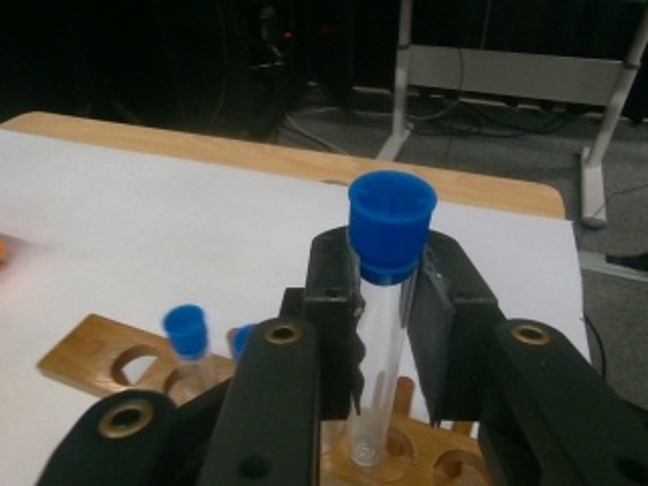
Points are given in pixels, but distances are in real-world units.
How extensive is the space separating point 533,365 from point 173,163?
1.716ft

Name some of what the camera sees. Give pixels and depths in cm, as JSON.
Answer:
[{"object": "blue cap", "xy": [391, 225], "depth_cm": 6.5}]

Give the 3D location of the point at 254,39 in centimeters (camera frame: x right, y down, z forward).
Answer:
(-29.9, -87.7, 189.6)

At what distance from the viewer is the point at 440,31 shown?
1824 mm

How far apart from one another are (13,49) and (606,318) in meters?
1.879

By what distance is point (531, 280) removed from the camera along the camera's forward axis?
35.0 cm

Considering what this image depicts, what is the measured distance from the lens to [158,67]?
159.7cm

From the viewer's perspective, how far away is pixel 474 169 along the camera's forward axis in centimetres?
166.1

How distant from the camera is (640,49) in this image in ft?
4.288

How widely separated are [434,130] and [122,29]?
126.4cm

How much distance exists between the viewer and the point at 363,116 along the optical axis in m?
2.079

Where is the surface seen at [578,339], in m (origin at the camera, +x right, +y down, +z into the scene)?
(0.180, 0.068, 0.305)

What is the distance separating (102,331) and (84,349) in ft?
0.039

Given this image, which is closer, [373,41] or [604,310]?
[604,310]

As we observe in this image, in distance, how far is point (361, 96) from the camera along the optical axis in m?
2.258

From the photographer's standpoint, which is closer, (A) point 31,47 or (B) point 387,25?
(A) point 31,47

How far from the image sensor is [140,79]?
1.640 metres

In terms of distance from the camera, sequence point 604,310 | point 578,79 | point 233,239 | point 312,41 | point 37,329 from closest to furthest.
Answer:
point 37,329
point 233,239
point 604,310
point 578,79
point 312,41
